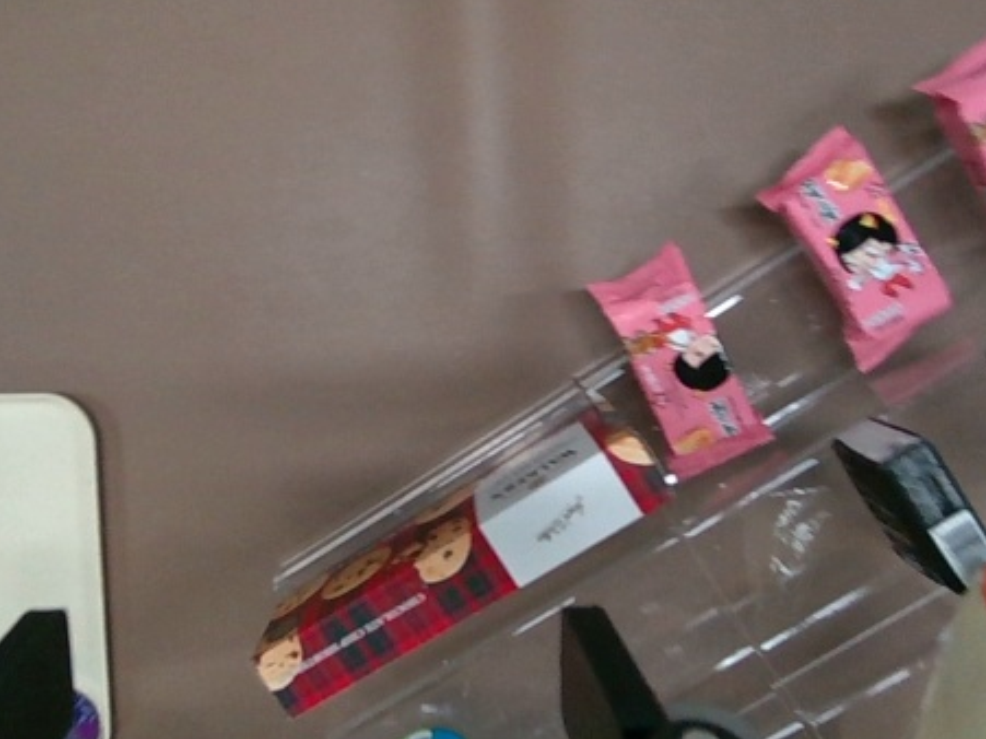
In gripper-forward terms, how far away is the small black packet @ (899, 473) from the tips? Give it in cm.
=> 22.0cm
Work out how far left or right the small black packet @ (899, 473) is from the claw. Give it in cm.
=> Right by 24.4cm
